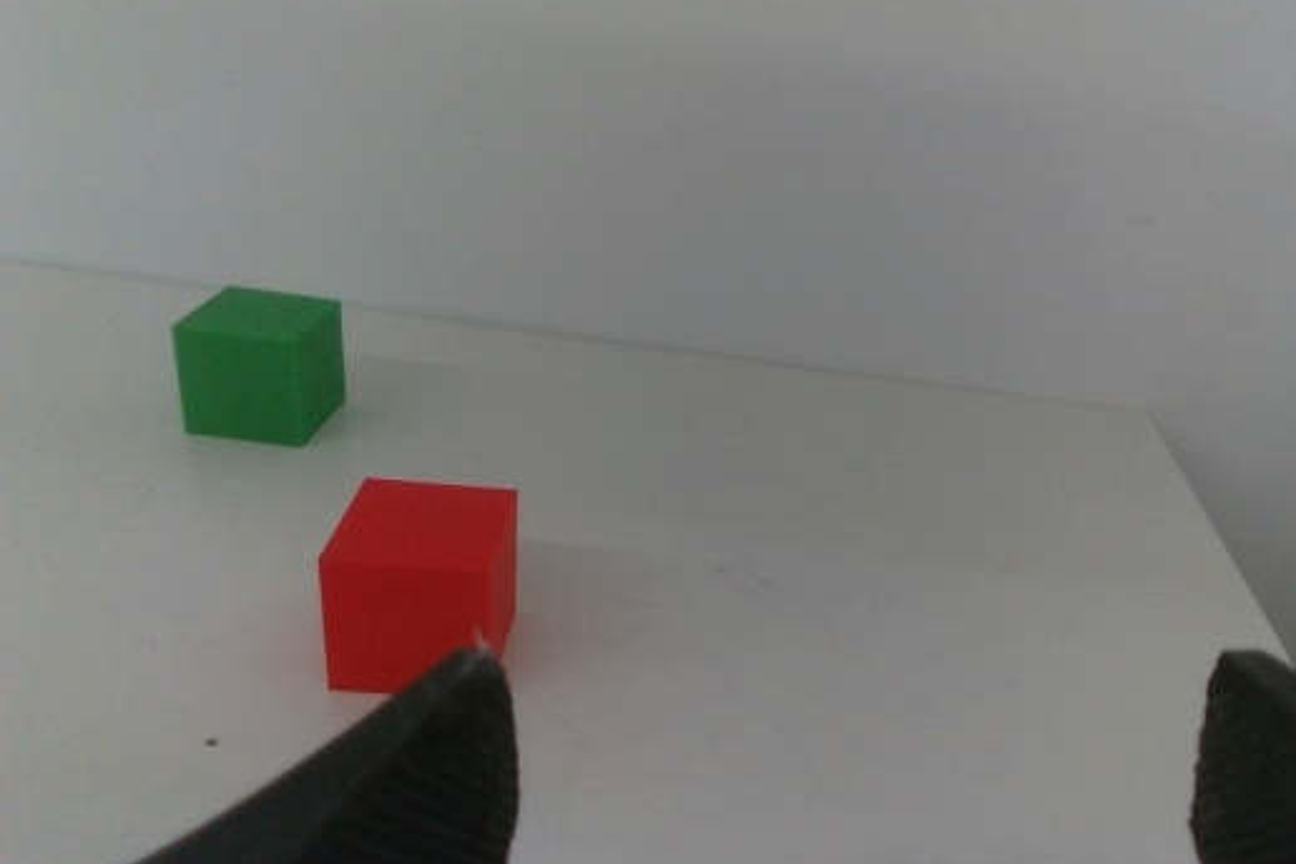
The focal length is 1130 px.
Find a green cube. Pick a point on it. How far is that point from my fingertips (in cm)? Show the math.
Where the fingertips would meet: at (858, 733), depth ≈ 11.9 cm
Green cube: at (259, 350), depth ≈ 48.4 cm
Forward = object depth - fingertip depth = 48.4 - 11.9 = 36.5 cm
Right of the fingertips ≈ -23.1 cm
Down from the fingertips ≈ -6.5 cm
Total distance = √(forward² + right² + down²) = √(36.5² + (-23.1)² + (-6.5)²) = 43.7 cm
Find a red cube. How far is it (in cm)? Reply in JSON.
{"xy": [415, 561], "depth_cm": 34.8}
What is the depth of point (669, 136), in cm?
60.1
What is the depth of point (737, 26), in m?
0.577
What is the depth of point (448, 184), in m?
0.614
